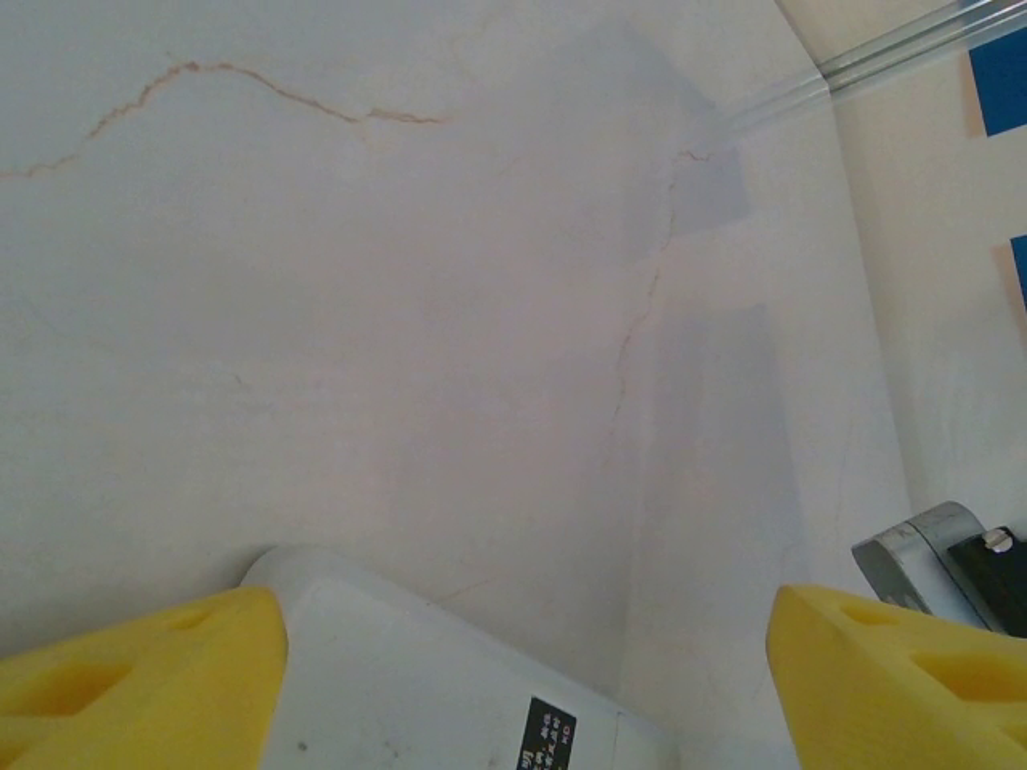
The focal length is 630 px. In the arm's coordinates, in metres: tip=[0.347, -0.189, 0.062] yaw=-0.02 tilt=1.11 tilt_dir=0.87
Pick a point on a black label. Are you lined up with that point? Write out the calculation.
Black label: at (551, 729)
Going straight down, the gripper lands at: (384, 615)
Gap right in the picture ~ 0.045 m
Gap up in the picture ~ -0.024 m
Picture right, in the arm's axes = (cos(yaw), sin(yaw)) = (cos(-0.02), sin(-0.02)) = (1.000, -0.020)
Picture up, in the arm's axes = (-sin(yaw), cos(yaw)) = (0.020, 1.000)
Move = gap right * picture right + gap up * picture up = 0.045 * (1.000, -0.020) + (-0.024) * (0.020, 1.000) = (0.045, -0.025) m
Goal = tip + move = (0.347, -0.189) + (0.045, -0.025) = (0.392, -0.214) m
Length of the move = sqrt(0.045**2 + (-0.025)**2) = 0.051 m
Lined up (within 0.02 m)? 0.051 >= 0.02, so no
